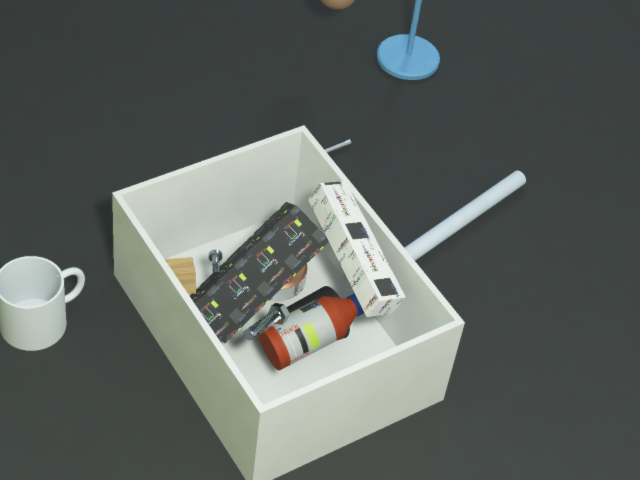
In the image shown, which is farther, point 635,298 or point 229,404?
point 635,298

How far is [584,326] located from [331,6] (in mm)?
644

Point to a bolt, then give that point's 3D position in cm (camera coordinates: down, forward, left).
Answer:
(272,319), at (10.2, 181.1, 6.1)

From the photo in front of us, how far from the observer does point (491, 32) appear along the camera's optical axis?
8.043ft

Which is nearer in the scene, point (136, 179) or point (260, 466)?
point (260, 466)

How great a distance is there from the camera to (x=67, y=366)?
1897 mm

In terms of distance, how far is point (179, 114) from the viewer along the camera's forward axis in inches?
88.24

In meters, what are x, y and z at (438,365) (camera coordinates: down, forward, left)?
(0.164, 1.839, -0.155)

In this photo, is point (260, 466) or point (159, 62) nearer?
point (260, 466)

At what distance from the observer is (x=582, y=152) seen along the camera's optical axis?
2.27m

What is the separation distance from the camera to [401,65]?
2.35 meters

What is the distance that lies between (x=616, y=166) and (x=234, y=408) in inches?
33.04

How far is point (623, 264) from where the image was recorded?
6.948 feet

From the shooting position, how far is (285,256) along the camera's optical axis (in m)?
1.88

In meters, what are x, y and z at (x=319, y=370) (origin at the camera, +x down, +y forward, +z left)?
(0.179, 1.929, 0.001)

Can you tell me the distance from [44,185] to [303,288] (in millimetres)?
427

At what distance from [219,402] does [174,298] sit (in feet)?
0.48

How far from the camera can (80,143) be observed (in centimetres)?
217.8

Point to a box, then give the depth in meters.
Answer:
[356, 249], 1.847 meters
